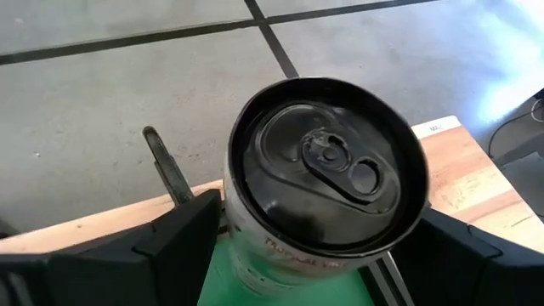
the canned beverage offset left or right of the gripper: Right 0.4 cm.
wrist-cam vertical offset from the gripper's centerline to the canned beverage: Up 2.1 cm.
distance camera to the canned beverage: 7.8 cm.
